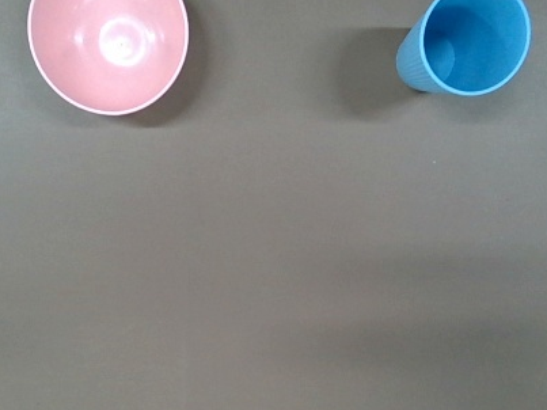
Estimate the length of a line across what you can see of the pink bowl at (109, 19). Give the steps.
Actual span ≈ 13.4 cm
Edges: (29, 29), (187, 29)
Span in pixels = 187 − 29 = 158 px
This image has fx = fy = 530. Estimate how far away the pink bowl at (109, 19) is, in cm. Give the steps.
Depth = focal length × actual span / span in pixels = 530 × 13.4 / 158 = 44.9 cm
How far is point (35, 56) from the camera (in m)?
0.44
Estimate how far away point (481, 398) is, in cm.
55.1
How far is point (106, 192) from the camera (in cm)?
51.5
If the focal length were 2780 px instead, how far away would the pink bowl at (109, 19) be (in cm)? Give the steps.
Depth = focal length × actual span / span in pixels = 2780 × 13.4 / 158 = 235.8 cm
